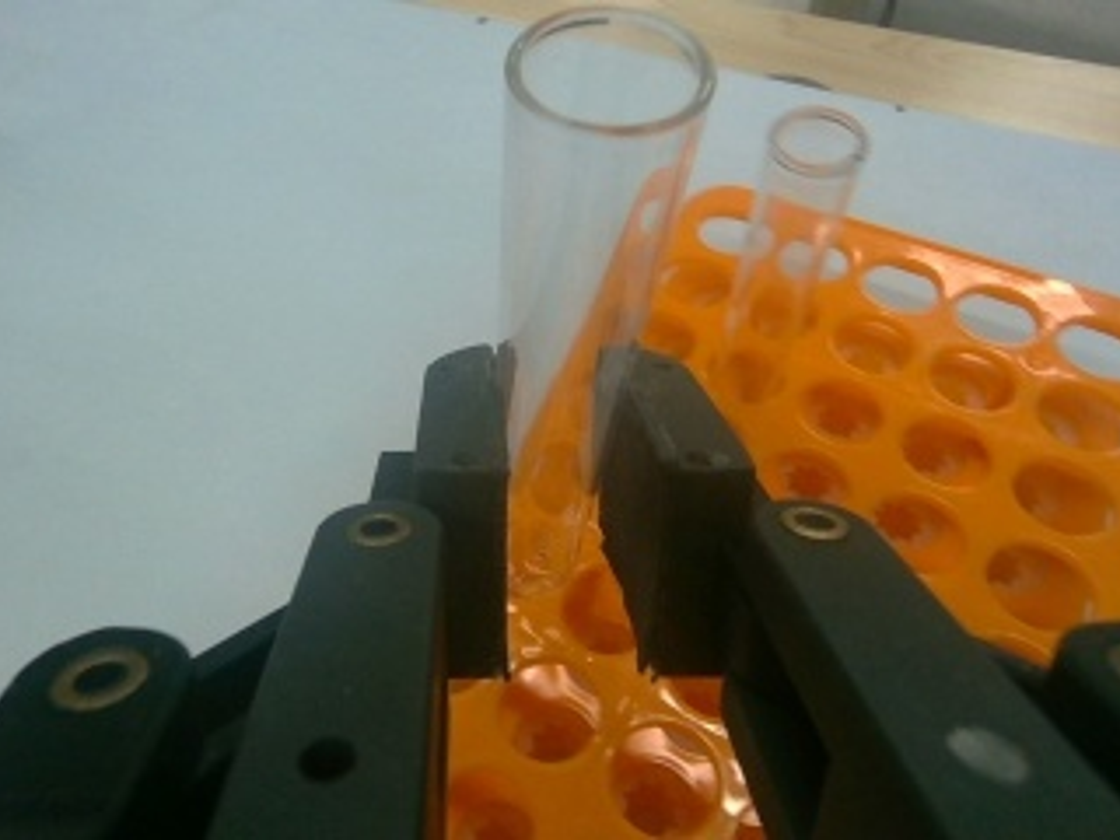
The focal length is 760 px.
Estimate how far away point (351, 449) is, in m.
0.233
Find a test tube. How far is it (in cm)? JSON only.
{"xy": [820, 138], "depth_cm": 12.2}
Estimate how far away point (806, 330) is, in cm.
18.7
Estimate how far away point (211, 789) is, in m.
0.061
